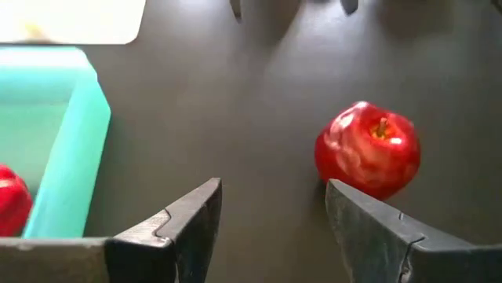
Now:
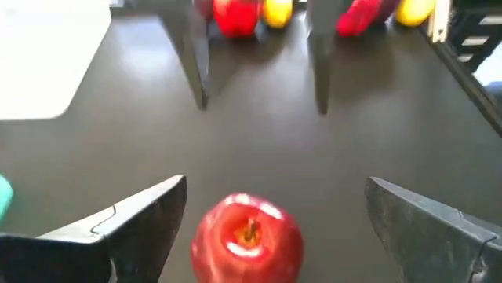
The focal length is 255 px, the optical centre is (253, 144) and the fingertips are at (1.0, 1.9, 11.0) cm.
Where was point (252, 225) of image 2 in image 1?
[384, 124]
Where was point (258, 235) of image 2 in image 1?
[387, 133]
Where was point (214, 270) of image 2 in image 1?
[351, 156]
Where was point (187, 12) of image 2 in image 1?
out of view
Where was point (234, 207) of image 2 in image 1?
[367, 109]
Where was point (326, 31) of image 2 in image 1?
out of view
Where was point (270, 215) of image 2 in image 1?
[396, 117]
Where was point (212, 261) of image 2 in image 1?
[350, 150]
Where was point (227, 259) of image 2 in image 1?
[367, 148]
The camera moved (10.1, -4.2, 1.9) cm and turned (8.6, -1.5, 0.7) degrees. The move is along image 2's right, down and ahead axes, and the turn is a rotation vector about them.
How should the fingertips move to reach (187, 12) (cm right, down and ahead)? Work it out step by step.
Match in image 1: out of view, so can't triangulate
Depth by eye ≈ 16.1 cm
Right of the camera = (x − centre x) × depth / focal length = (187 − 253) × 16.1 / 255 = -4.2 cm
Down from the camera = (y − centre y) × depth / focal length = (12 − 144) × 16.1 / 255 = -8.3 cm
Offset = (right, down, depth) − fingertips = (-4.2, -8.3, 16.1) − (1.0, 1.9, 11.0) = (-5.2, -10.2, 5.1) cm
Between the fingers? no
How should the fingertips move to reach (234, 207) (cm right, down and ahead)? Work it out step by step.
Match in image 1: (367, 109)
Lens distortion: small
Without the rotation = (367, 109) rotated by (-8.6, 1.5, -0.7) degrees = (374, 146)
Parallax in x = 374 − 234 = 140 px
Pixels from centre = 374 − 253 = 121 px
Depth = (focal length × move right − pixels from centre × move ahead) / parallax = (255 × 10.1 − 121 × 1.9) / 140 = (2575.5 − 229.9) / 140 = 2345.6 / 140 = 16.8 cm
Right of the camera = (x − centre x) × depth / focal length = (234 − 253) × 16.8 / 255 = -1.3 cm
Down from the camera = (y − centre y) × depth / focal length = (207 − 144) × 16.8 / 255 = 4.2 cm
Offset = (right, down, depth) − fingertips = (-1.3, 4.2, 16.8) − (1.0, 1.9, 11.0) = (-2.3, 2.3, 5.8) cm
Between the fingers? no
